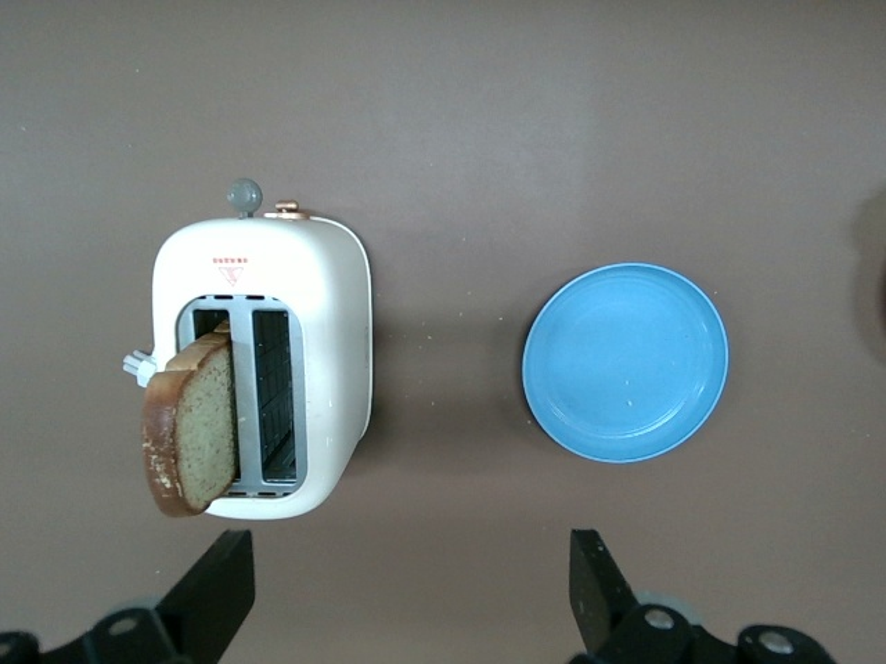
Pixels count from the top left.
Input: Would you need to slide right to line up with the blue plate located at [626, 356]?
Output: Yes
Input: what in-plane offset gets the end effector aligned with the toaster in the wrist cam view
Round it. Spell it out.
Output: Ten centimetres left, nine centimetres up
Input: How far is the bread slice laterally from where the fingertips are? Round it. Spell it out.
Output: Fifteen centimetres left
